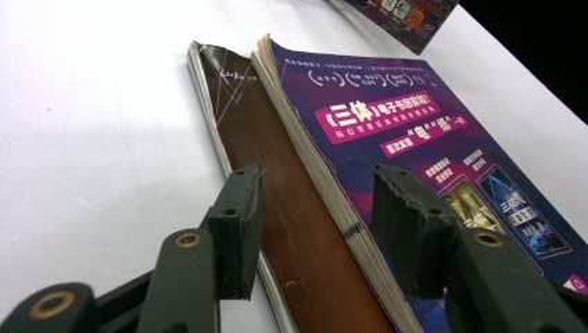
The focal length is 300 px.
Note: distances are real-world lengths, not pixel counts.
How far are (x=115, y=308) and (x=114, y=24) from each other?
0.587 ft

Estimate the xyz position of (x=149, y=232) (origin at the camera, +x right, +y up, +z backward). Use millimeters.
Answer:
(-58, -26, -119)

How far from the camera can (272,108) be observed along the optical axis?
0.593 feet

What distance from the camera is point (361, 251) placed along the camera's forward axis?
0.461 feet

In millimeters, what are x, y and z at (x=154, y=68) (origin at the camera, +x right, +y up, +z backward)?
(-79, 56, -170)

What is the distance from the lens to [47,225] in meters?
0.107

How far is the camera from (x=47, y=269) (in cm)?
10.0

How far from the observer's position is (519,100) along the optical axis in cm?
37.7

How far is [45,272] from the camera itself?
0.326 ft

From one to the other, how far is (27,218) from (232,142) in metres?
0.085

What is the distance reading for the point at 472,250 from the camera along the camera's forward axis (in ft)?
0.210

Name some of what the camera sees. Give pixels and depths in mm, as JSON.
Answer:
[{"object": "purple magazine", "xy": [430, 160], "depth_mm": 194}]

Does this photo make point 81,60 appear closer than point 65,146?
No

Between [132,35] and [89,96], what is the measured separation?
0.057m

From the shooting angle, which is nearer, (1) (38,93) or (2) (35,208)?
(2) (35,208)

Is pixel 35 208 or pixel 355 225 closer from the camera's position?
pixel 35 208

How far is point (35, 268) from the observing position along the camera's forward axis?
9.9 centimetres

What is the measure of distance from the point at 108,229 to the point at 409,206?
0.108 m
